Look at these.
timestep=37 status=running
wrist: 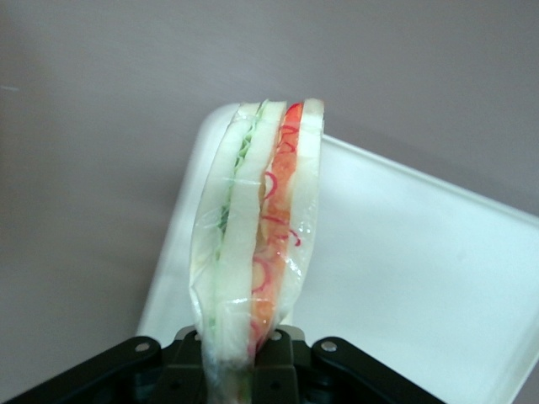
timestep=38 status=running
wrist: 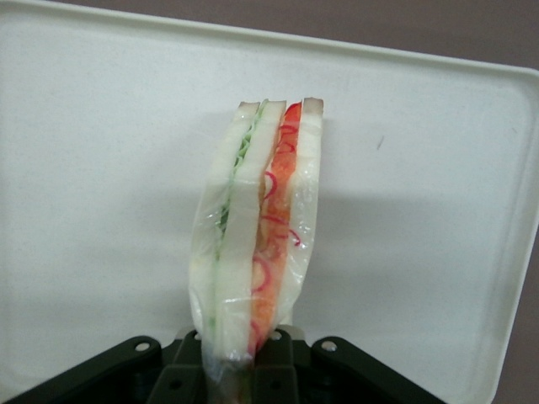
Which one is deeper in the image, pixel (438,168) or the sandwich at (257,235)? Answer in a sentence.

Between the sandwich at (257,235) and pixel (438,168), the object deeper in the scene is pixel (438,168).

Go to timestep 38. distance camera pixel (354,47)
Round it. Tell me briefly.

The camera is separated from pixel (354,47) by 0.21 meters.

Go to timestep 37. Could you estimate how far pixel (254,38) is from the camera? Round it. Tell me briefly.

The distance from the camera to pixel (254,38) is 0.26 meters.

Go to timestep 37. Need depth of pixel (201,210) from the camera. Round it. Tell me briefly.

The image puts pixel (201,210) at a depth of 0.13 meters.

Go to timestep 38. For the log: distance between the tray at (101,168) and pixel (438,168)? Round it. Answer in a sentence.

The distance from the tray at (101,168) to pixel (438,168) is 0.23 meters.

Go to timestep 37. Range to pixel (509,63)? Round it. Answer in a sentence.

The estimated depth of pixel (509,63) from the camera is 0.27 meters.

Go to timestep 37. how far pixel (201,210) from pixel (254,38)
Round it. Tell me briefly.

Pixel (201,210) and pixel (254,38) sit about 0.19 meters from each other.

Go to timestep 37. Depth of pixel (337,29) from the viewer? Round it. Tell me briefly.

The camera is separated from pixel (337,29) by 0.26 meters.

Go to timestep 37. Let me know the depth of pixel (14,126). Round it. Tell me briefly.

The camera is separated from pixel (14,126) by 0.26 meters.

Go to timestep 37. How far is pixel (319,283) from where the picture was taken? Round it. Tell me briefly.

Along the camera's viewing axis, pixel (319,283) is 0.30 meters out.

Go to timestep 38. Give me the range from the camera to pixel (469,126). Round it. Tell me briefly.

Pixel (469,126) lies at roughly 0.22 meters from the camera.

